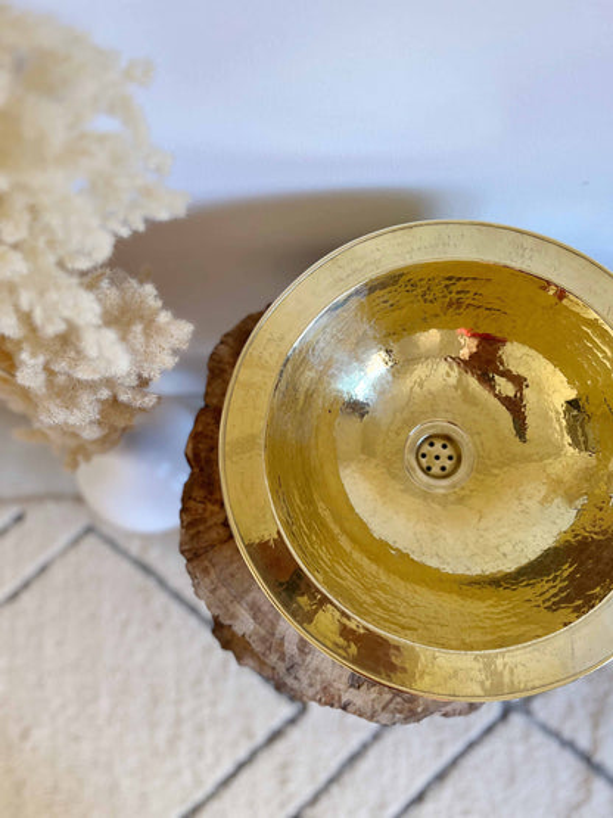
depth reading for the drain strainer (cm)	93.8
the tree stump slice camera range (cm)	95.6
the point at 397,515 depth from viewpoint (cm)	92.2
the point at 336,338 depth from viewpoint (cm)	91.9
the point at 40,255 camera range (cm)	77.4
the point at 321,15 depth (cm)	77.0
